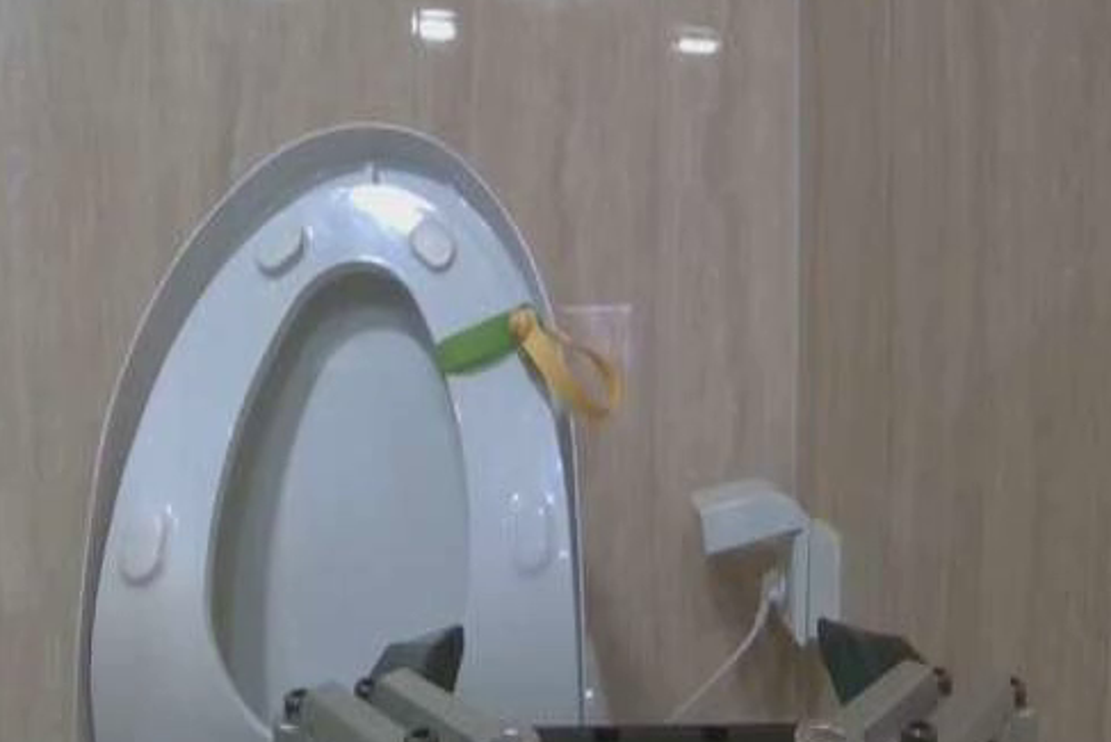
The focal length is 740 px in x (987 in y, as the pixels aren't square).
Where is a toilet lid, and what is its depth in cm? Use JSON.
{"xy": [313, 501], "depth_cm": 63.3}
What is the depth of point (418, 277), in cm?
62.0
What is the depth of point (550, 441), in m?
0.593
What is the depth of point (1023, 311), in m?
0.509
